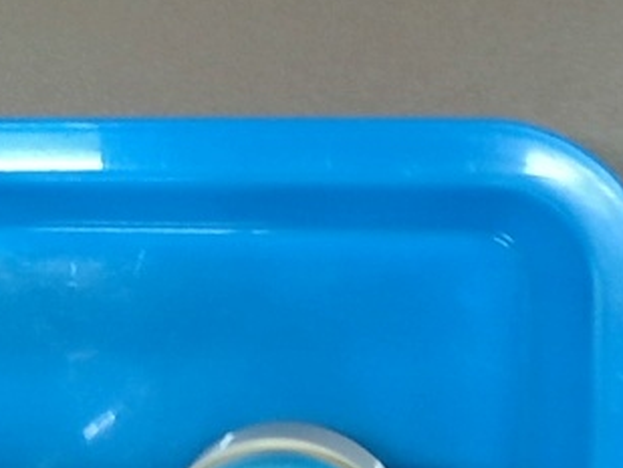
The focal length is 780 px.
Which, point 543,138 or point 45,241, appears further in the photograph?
point 45,241

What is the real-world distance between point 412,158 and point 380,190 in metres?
0.011

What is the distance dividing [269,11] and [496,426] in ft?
0.384

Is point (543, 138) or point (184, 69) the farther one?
point (184, 69)

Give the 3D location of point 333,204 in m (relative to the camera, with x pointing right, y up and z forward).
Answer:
(0.005, 0.007, 0.178)

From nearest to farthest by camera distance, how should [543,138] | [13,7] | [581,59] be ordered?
[543,138] → [581,59] → [13,7]

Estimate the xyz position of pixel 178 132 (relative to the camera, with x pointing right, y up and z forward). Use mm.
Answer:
(-28, 21, 166)

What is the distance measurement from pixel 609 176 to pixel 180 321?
0.108m

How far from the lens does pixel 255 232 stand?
19.6 cm

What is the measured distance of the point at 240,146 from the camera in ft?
0.540

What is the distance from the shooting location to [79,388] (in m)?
0.203

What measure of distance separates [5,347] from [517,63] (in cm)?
14.8

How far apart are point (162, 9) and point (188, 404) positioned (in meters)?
0.100

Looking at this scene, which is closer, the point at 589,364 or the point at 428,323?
the point at 589,364

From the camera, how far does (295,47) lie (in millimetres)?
196

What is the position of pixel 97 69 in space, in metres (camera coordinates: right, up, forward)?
(-0.054, 0.042, 0.203)

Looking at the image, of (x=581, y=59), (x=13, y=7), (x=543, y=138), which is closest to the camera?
(x=543, y=138)

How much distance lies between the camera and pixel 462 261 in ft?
0.616

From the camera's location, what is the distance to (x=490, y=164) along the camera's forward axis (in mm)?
158

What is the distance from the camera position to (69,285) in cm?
20.3

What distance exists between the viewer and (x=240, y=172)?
0.165m

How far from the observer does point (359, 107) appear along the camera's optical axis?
19.3cm

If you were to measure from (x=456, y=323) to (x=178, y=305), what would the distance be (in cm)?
7.0
